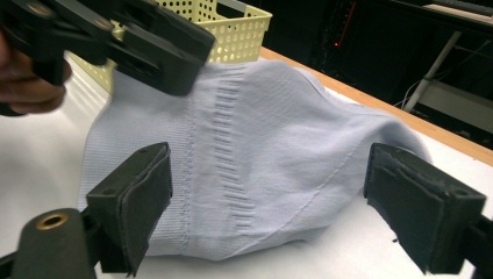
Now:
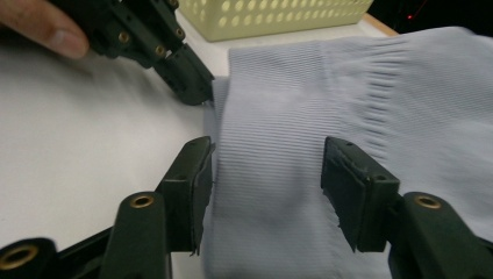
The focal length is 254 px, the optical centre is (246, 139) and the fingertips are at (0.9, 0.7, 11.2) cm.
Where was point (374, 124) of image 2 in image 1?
[222, 126]
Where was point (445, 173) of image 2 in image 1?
[279, 161]
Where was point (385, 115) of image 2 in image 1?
[230, 120]
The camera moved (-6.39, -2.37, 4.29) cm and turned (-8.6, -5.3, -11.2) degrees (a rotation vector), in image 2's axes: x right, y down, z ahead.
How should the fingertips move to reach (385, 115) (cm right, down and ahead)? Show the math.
Same point in image 1: (230, 120)
Lens distortion: small
With the camera's turn undone = (230, 120) rotated by (8.6, 5.3, 11.2) degrees = (261, 81)
Shift in x = 261 − 385 = -124 px
Pixels from centre = 261 − 246 = 15 px
Depth = (focal length × move right − pixels from centre × move ahead) / shift = (254 × (-6.39) − 15 × 4.29) / (-124) = (-1623.06 − 64.35) / (-124) = -1687.41 / (-124) = 13.6 cm
Right of the camera = (x − centre x) × depth / focal length = (385 − 246) × 13.6 / 254 = 7.4 cm
Down from the camera = (y − centre y) × depth / focal length = (115 − 139) × 13.6 / 254 = -1.3 cm
Offset = (right, down, depth) − fingertips = (7.4, -1.3, 13.6) − (0.9, 0.7, 11.2) = (6.5, -2.0, 2.4) cm
Between the fingers? no
